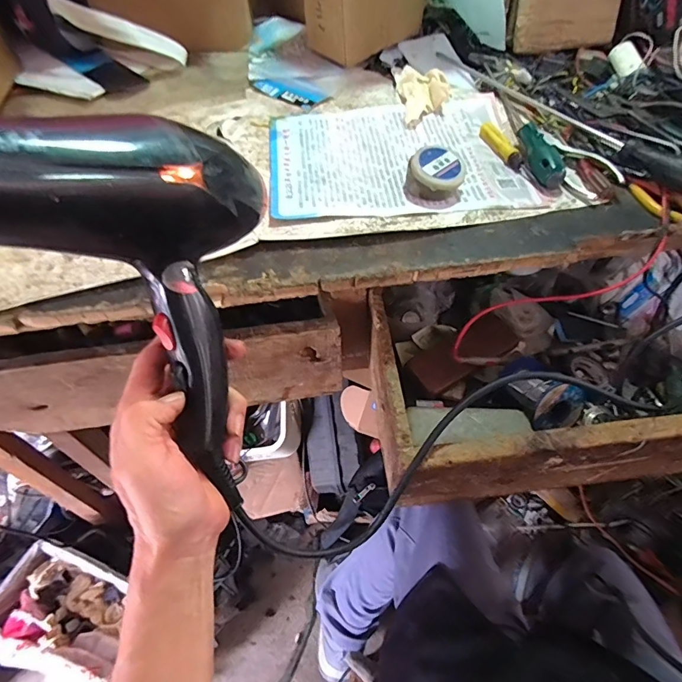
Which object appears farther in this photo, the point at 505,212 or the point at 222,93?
the point at 222,93

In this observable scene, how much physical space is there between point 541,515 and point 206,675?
91.8 centimetres

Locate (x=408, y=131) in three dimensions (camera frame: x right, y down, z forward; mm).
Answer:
(79, -248, 524)

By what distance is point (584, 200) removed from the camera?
45.5cm

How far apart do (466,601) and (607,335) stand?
1.203 ft

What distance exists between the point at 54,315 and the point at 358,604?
0.664 m

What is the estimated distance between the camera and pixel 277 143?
51.8cm

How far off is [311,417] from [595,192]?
602mm

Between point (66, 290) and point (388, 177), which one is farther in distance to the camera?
point (388, 177)

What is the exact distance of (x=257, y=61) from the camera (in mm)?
626

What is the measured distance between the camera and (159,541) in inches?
10.31

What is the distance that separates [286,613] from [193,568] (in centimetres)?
80.2

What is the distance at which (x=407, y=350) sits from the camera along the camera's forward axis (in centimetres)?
53.5

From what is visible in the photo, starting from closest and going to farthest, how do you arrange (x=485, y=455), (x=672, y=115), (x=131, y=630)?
(x=131, y=630), (x=485, y=455), (x=672, y=115)

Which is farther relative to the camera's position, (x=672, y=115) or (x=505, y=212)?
(x=672, y=115)

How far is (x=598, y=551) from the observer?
622 mm

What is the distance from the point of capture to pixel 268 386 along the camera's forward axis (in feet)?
1.700

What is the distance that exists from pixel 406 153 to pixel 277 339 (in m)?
0.257

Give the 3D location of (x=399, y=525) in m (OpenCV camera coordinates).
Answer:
(0.087, 0.272, 0.655)

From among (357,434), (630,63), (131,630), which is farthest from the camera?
(357,434)

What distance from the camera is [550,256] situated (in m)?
0.414

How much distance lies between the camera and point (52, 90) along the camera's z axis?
0.571 metres

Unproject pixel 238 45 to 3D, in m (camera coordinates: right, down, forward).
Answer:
(-0.149, -0.427, 0.643)
